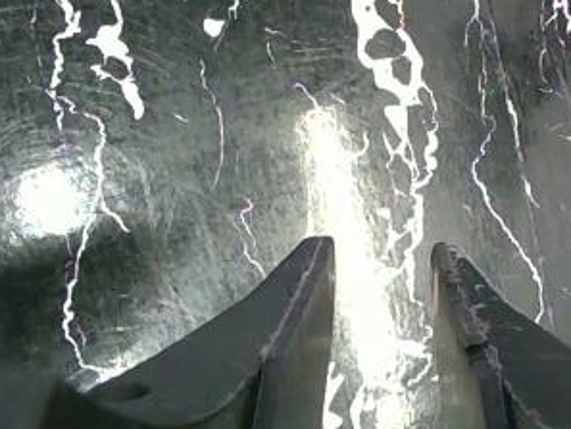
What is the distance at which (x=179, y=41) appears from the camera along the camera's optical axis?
0.728 feet

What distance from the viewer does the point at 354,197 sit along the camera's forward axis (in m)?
0.249

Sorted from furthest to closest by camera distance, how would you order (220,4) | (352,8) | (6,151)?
(352,8)
(220,4)
(6,151)

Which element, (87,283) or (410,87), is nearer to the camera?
(87,283)

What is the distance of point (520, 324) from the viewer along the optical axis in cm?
9.8

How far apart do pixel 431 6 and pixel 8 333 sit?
0.564 feet

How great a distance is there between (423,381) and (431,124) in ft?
0.298

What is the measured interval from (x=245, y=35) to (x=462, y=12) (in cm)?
8.9

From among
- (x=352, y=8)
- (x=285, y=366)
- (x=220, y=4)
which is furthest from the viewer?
(x=352, y=8)

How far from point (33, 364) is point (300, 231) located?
84 mm

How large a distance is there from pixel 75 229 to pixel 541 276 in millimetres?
176

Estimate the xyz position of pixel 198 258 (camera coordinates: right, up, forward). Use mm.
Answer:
(-24, -13, 225)

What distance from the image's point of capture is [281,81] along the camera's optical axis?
236 mm

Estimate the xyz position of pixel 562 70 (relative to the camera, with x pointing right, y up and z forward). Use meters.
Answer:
(0.114, 0.059, 0.293)

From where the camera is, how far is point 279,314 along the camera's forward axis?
0.336ft

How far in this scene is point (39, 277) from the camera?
20.6 cm

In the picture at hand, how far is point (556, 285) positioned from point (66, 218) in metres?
0.188

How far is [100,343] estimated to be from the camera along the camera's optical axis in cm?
21.3

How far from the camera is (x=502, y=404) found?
2.75 inches

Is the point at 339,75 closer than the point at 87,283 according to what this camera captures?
No

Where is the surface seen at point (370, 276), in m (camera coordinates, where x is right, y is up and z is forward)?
(0.029, -0.020, 0.252)

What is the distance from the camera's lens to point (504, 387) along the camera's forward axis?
0.248 feet
